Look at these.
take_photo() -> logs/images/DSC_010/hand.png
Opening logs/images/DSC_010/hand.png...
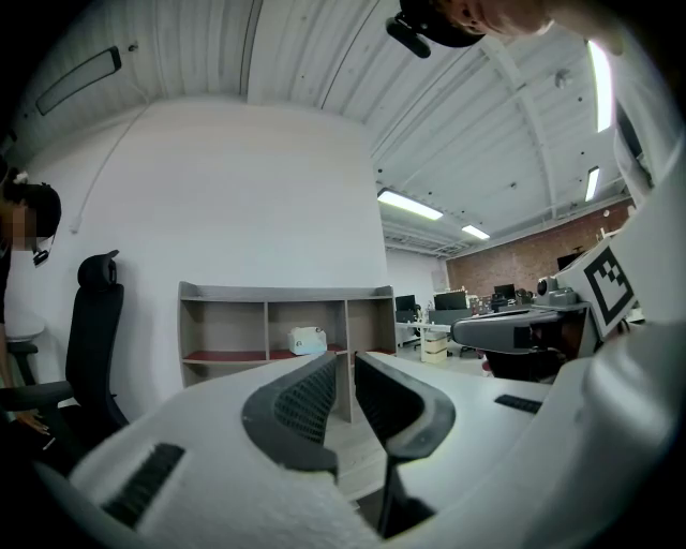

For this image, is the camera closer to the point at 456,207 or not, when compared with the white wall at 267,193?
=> No.
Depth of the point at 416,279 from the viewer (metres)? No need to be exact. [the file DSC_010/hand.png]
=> 4.1
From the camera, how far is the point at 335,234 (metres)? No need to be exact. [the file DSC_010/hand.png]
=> 0.8
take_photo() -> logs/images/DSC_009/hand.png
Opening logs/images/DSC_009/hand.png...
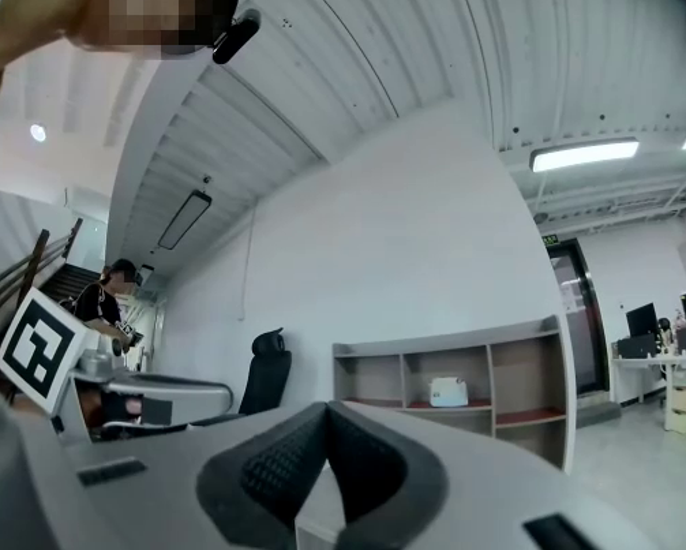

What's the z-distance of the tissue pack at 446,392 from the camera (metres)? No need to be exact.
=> 0.6
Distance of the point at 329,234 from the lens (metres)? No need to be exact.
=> 1.3
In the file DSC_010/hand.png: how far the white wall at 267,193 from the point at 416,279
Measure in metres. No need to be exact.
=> 4.1
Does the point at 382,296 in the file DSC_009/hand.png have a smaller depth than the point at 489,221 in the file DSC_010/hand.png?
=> Yes.
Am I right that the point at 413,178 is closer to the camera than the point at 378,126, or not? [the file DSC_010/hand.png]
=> No.
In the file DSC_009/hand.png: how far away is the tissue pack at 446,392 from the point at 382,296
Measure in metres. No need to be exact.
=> 0.5
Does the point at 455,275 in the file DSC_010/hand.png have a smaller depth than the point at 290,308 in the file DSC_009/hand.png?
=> No.
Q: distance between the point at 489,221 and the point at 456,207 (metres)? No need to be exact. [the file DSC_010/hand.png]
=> 1.3
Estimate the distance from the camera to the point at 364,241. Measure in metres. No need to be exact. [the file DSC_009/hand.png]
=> 1.2
